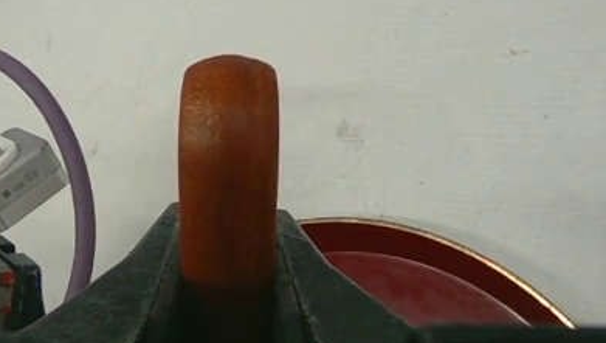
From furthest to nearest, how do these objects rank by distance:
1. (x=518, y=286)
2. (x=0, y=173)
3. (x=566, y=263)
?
(x=566, y=263) → (x=518, y=286) → (x=0, y=173)

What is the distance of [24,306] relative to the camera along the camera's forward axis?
299 mm

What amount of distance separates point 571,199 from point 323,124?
0.143 m

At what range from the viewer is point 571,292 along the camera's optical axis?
32.0 cm

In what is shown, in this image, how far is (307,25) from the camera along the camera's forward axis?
44.4 cm

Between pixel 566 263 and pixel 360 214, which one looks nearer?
pixel 566 263

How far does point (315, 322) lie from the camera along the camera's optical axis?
3.39 inches

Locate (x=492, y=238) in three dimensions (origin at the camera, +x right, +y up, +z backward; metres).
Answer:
(0.092, -0.032, -0.343)

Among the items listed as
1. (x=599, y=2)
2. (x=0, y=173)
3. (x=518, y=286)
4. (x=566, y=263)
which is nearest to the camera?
(x=0, y=173)

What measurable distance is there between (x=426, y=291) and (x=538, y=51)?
0.143 m

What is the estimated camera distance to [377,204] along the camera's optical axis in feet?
1.229

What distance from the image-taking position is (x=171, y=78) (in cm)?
47.7

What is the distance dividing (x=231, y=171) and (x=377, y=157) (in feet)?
0.963

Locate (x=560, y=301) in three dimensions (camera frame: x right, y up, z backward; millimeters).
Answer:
(116, -59, -320)

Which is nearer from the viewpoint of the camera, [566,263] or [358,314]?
[358,314]

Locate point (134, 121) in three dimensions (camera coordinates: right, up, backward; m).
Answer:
(-0.122, 0.036, -0.475)

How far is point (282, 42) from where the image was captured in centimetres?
44.7

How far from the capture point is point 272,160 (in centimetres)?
10.1

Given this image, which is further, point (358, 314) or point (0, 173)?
point (0, 173)

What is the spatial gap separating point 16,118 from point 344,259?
32.1 centimetres

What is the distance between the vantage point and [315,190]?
1.291 ft

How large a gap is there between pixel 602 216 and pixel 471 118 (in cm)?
8.2

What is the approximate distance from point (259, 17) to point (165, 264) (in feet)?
1.238
